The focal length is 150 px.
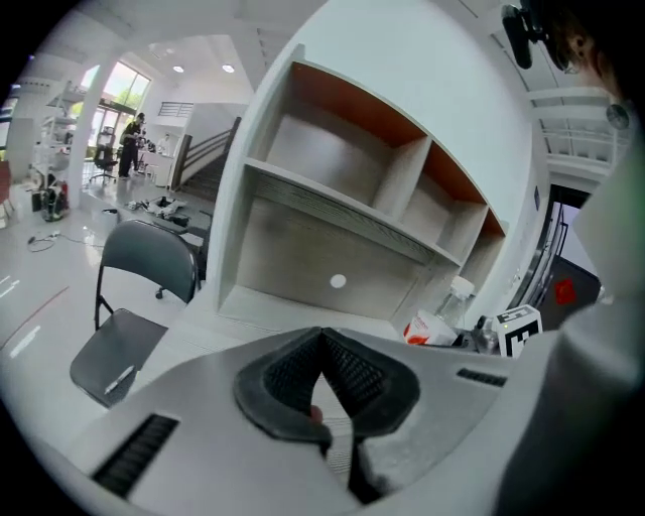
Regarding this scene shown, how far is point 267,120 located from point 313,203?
20.6 cm

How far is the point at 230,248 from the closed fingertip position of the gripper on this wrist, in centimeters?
28.0

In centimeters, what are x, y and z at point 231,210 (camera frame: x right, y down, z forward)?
(-15.7, -7.9, 23.7)

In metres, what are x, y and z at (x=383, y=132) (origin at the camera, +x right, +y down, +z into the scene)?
(0.149, -0.297, 0.293)

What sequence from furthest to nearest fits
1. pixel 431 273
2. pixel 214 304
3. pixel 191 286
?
pixel 431 273, pixel 191 286, pixel 214 304

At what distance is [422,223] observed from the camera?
17.64 inches

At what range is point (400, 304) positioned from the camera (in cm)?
55.8

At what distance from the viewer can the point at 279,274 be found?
440 millimetres

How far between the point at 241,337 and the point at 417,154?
54.1 cm

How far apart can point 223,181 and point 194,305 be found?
0.319m

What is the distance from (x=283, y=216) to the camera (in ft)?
1.240

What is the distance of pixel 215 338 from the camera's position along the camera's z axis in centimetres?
25.1

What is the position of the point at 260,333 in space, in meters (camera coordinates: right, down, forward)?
(-0.141, 0.180, 0.315)

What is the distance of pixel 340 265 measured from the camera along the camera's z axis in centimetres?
46.1

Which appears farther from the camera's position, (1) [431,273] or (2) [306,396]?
(1) [431,273]

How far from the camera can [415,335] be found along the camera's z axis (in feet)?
0.601

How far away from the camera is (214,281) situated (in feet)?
1.271

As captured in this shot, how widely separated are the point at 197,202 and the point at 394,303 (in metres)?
3.583

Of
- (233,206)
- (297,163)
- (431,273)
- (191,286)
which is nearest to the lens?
(233,206)

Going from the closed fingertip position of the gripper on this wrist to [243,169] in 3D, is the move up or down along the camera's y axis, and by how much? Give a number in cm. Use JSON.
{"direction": "up", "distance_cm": 19.6}

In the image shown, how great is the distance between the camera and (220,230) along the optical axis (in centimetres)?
37.8

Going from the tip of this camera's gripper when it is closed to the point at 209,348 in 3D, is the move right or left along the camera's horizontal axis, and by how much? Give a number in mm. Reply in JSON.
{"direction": "left", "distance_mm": 223}

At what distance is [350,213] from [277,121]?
0.279 meters

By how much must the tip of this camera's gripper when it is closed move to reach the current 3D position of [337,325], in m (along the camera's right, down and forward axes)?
(0.040, 0.165, 0.340)

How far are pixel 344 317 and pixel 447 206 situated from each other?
0.547 m

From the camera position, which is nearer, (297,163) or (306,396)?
(306,396)
